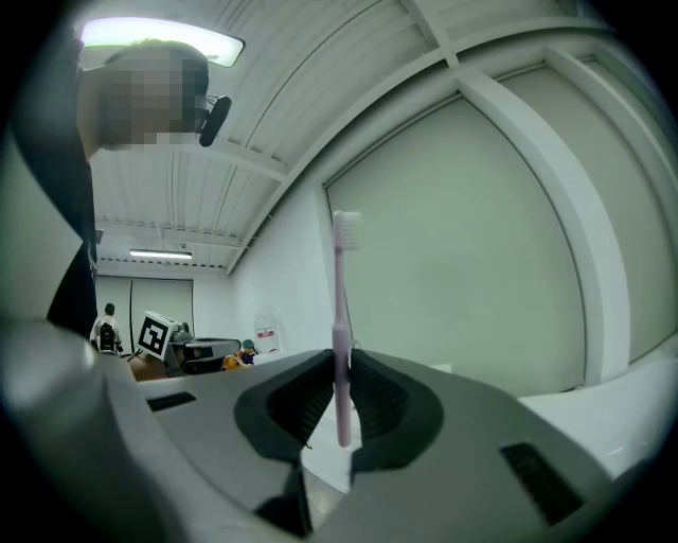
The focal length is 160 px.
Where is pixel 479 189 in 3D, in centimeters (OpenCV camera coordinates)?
(81.3, -47.9, 70.8)

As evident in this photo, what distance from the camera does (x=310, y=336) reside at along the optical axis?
139.2cm

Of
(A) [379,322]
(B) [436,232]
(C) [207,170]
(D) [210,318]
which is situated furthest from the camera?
(D) [210,318]

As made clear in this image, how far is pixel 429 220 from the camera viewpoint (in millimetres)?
921

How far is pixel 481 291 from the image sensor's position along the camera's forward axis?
696mm

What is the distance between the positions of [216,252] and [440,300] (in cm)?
420.4

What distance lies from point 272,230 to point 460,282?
2205 millimetres

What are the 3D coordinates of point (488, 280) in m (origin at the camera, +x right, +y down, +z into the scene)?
(0.786, 0.053, 0.673)

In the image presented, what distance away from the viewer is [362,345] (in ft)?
3.914

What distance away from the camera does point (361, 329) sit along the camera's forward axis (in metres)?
1.214

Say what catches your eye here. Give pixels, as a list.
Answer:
- toothbrush (341, 319)

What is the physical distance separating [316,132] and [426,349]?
2.013m

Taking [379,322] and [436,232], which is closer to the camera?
[436,232]

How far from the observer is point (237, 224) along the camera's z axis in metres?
2.425

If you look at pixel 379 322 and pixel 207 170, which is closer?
pixel 379 322

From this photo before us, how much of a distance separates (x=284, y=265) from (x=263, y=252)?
77.5 cm

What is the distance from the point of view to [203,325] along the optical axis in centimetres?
323.5

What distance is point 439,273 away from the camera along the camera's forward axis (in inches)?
34.11
